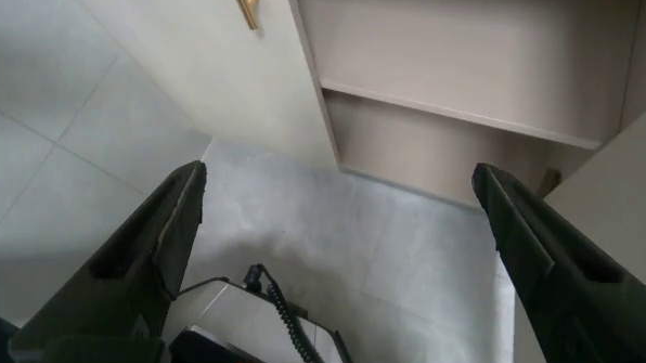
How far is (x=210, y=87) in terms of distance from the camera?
0.66 metres

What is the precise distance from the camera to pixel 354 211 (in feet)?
2.97

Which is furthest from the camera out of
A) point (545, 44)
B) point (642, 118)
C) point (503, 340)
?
point (503, 340)

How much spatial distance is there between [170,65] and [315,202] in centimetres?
47.0

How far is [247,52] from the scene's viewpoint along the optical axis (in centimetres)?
50.3

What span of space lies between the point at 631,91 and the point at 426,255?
501 mm

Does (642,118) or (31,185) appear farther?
(31,185)

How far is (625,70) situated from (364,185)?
21.82 inches

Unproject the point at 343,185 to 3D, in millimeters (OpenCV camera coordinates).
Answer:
(52, 11, 935)

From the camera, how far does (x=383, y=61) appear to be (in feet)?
1.89

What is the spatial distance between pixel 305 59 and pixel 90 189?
561 millimetres

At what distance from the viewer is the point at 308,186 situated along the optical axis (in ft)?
3.11

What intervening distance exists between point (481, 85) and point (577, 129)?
0.14m

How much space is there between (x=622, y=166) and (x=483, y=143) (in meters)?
0.40

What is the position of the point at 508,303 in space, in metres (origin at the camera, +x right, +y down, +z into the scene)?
(0.404, 0.266, 0.777)

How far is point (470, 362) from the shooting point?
750mm

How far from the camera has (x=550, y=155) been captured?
70.5cm

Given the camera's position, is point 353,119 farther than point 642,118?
Yes

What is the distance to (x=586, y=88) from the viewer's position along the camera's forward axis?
0.50 m

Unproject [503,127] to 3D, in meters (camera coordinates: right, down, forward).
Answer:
(0.255, -0.077, 0.507)

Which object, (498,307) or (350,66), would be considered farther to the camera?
(498,307)

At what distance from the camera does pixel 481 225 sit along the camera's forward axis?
848mm

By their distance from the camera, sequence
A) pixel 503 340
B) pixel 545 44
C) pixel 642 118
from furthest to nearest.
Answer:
pixel 503 340
pixel 545 44
pixel 642 118
